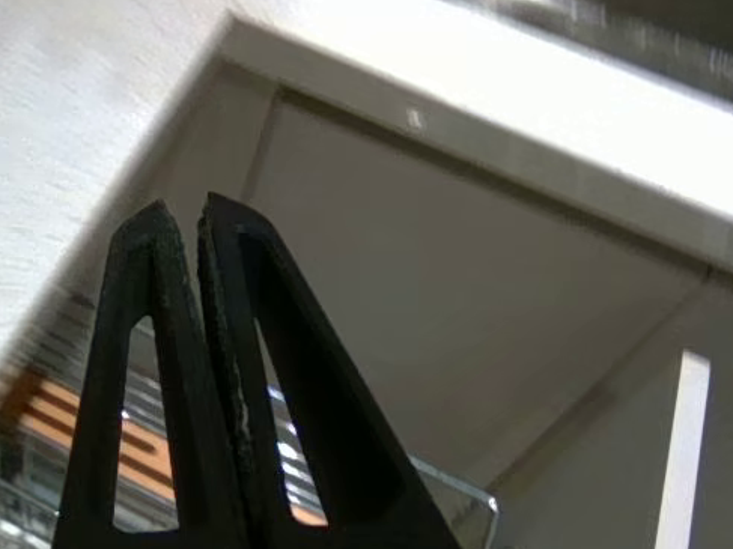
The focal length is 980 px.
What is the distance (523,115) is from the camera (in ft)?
2.149

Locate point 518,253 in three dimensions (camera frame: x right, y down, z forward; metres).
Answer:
(0.098, -0.015, 0.728)

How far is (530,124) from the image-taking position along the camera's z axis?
65.0cm

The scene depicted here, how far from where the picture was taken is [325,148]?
70.5cm

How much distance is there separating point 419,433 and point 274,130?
0.341 metres

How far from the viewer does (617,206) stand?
2.167 ft

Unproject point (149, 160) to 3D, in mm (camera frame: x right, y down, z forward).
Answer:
(-130, -69, 571)

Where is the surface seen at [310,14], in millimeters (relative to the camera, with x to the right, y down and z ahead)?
(-41, -173, 659)

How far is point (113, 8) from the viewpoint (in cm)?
61.2

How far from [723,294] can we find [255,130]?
1.071ft

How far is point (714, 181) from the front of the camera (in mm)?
665

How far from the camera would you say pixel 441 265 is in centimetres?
75.7

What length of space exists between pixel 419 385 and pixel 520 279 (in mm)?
164

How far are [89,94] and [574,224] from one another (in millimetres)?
332

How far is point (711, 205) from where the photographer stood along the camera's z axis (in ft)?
2.131

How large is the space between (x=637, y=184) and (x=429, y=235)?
150 mm

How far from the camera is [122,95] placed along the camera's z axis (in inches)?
22.42

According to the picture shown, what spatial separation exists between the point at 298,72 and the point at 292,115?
4.5 cm
